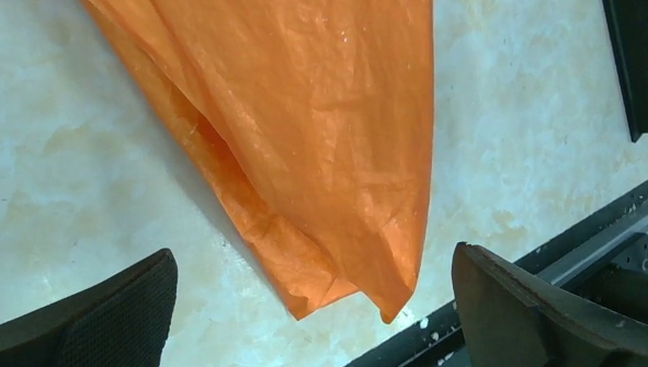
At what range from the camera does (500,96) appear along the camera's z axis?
1.203ft

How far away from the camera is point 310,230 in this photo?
0.222m

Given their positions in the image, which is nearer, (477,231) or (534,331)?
(534,331)

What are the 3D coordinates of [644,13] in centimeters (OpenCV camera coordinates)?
(28.3, -15.0, 42.0)

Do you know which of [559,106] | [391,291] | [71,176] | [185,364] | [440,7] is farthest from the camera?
[559,106]

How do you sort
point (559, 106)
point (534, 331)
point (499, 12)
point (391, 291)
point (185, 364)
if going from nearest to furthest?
point (534, 331), point (185, 364), point (391, 291), point (499, 12), point (559, 106)

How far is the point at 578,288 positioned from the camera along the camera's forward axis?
1.487 ft

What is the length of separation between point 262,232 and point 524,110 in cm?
25.7

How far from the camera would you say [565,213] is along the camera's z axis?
0.438 m

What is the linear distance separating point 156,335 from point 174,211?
4.36 inches

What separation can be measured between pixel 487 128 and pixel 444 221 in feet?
0.264

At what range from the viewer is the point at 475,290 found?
0.454 ft

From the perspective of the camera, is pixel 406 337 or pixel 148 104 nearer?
pixel 148 104

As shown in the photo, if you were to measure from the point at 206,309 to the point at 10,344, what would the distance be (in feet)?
0.586

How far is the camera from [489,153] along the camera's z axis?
36.6 cm

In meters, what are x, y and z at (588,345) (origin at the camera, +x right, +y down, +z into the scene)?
(0.045, 0.027, 0.079)

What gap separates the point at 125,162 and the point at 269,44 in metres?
0.085

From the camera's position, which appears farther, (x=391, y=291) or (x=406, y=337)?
(x=406, y=337)

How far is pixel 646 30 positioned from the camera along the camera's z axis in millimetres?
428

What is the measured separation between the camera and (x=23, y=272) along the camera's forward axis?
0.198m

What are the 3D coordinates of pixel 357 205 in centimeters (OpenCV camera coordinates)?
(1.8, 1.2, 24.8)

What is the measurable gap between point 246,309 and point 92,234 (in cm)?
9.1

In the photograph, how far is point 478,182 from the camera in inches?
14.23
